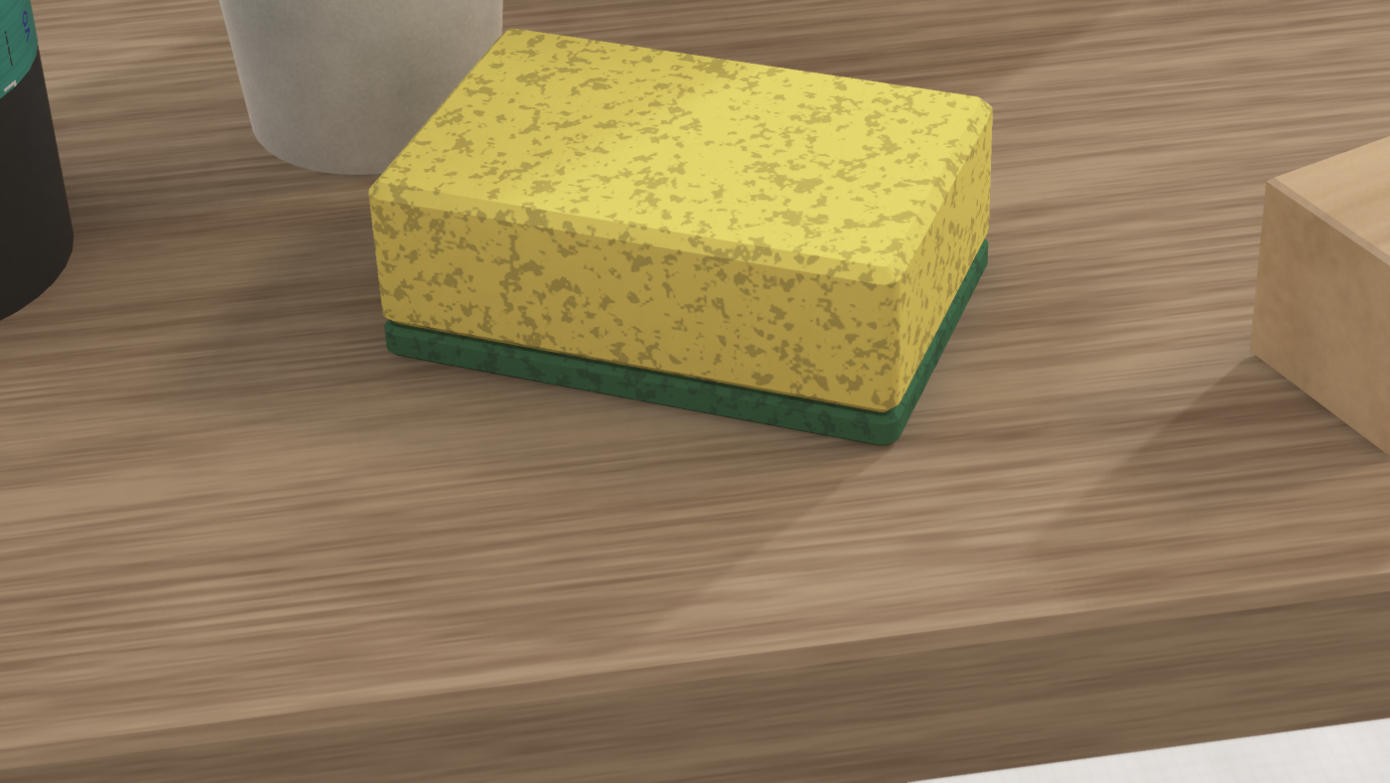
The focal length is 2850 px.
distance from camera to the point at column 304, row 73 (inches): 20.5
depth to the sponge at column 688, row 233 (inches): 17.7
farthest of the point at column 928, row 76 and the point at column 631, row 141: point at column 928, row 76
the point at column 540, row 238 camera distance (inches): 18.1
the point at column 1313, row 366 depth (from camera) (inches): 18.2
the point at column 9, row 686 observed depth (inches): 16.5
distance from camera to the point at column 1124, row 569 (inches): 17.0
the sponge at column 688, row 233 distance from the point at column 1124, row 569 (inches): 3.4
